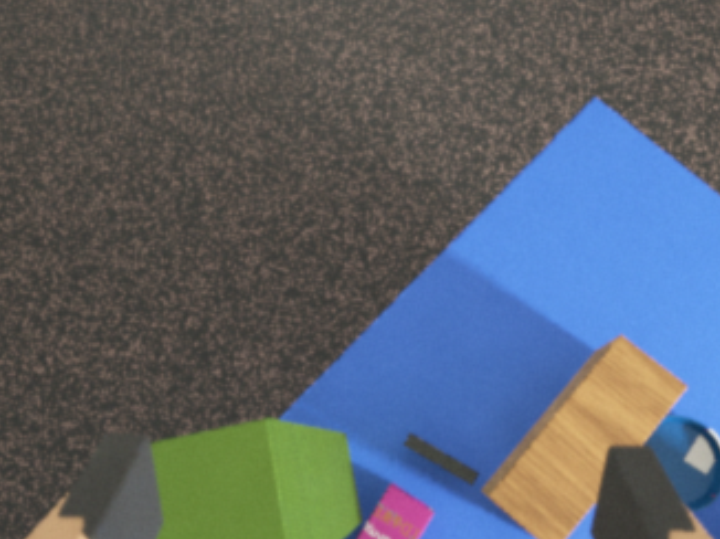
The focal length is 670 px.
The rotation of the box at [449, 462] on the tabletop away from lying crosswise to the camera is 31 degrees.
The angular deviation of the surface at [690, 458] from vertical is 90 degrees.
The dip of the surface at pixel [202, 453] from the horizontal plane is 0 degrees.
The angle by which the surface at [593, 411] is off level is 0 degrees.
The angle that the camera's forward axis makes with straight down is 17 degrees.
